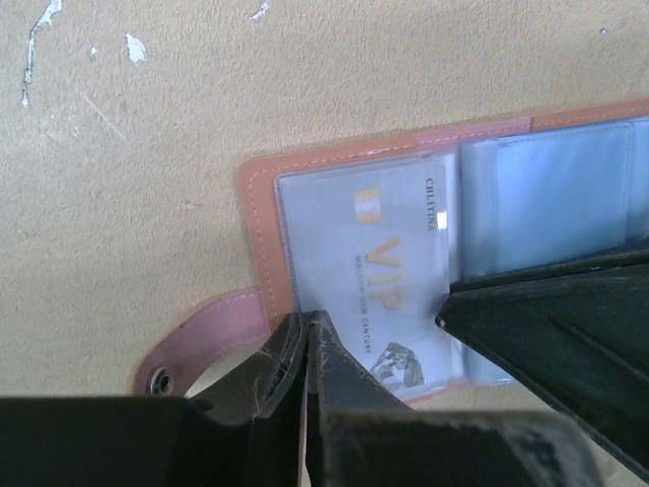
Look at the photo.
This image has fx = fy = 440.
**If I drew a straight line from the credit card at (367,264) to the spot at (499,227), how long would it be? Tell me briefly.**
Just about 4.8 cm.

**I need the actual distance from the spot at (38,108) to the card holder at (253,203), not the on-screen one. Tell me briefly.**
I get 6.5 cm.

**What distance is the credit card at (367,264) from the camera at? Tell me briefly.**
Roughly 14.9 cm from the viewpoint.

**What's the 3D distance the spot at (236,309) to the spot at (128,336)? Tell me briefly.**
Straight line: 3.7 cm.

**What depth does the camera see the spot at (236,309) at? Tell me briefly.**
Its depth is about 14.9 cm.

